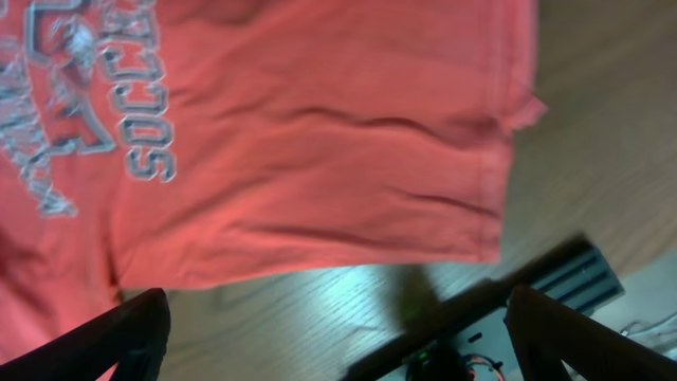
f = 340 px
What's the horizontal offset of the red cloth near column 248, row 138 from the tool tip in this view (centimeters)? 9.0 centimeters to the left
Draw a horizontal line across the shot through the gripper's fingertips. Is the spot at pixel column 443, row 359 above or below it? below
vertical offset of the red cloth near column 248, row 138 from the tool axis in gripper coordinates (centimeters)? 2.5 centimeters down
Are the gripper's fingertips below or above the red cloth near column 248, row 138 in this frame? below
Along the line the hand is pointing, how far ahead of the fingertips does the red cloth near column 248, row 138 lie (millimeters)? 262 millimeters
